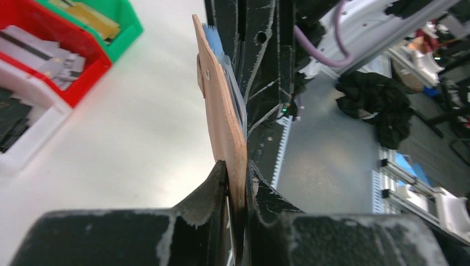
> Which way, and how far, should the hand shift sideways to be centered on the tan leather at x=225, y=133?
left: 0.4 centimetres
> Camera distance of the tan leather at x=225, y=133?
11.8 centimetres
